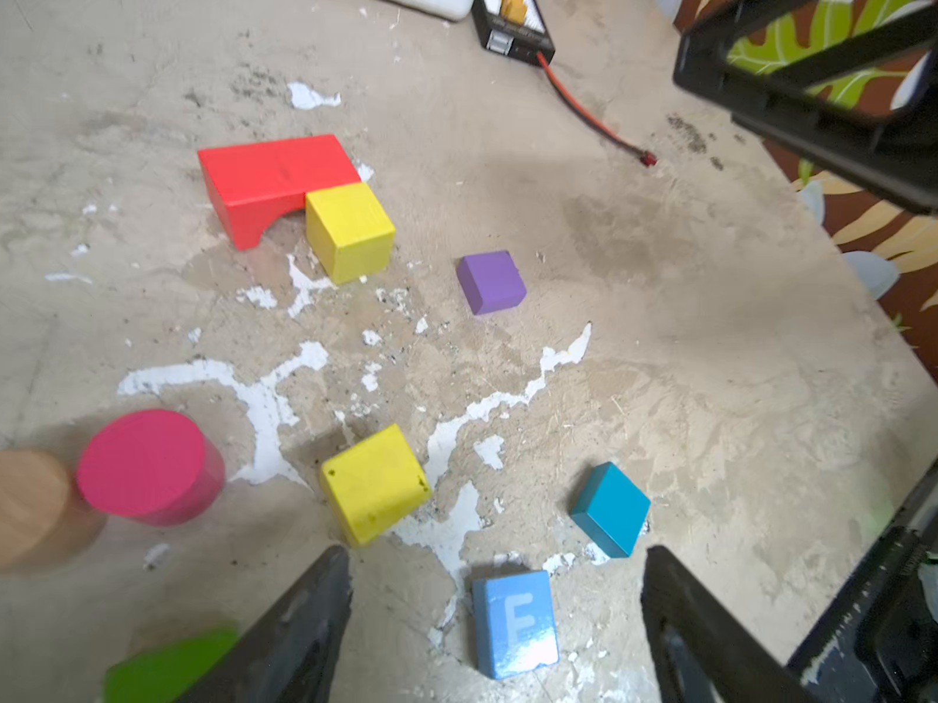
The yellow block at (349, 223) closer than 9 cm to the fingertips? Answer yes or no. No
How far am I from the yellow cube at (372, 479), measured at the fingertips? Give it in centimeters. Approx. 6.3 cm
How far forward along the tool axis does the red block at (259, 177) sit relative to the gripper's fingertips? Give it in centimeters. Approx. 12.3 cm
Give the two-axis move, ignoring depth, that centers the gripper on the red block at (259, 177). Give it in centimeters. Left 10.1 cm; up 7.2 cm
